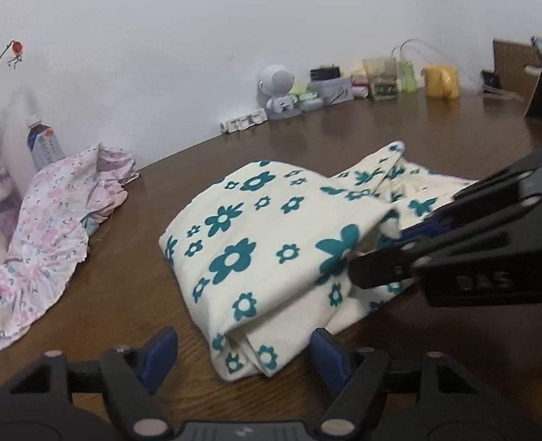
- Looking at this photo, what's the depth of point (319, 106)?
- 29.7 inches
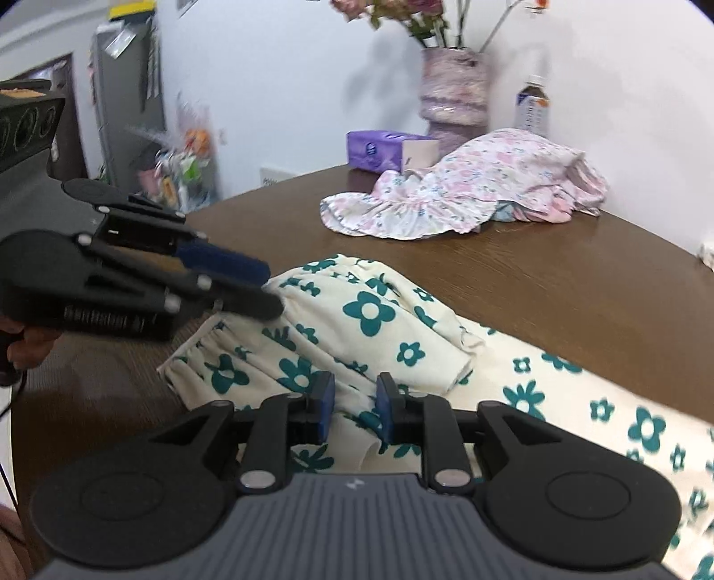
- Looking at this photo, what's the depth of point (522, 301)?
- 9.8 inches
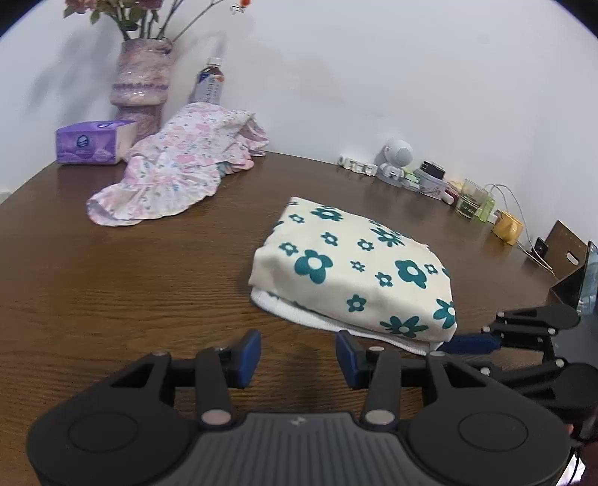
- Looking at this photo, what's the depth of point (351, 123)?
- 26.4 inches
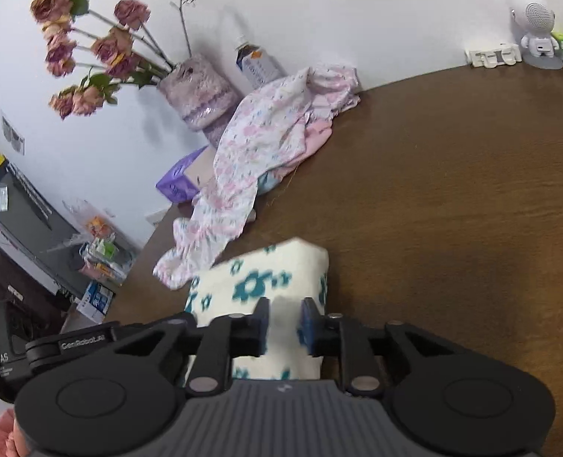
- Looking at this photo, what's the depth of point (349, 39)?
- 16.5 inches
